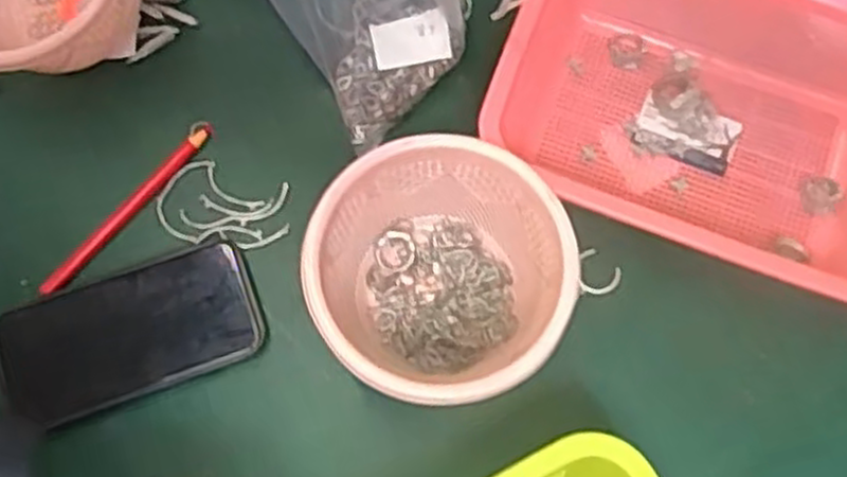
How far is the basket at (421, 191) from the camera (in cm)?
49.9
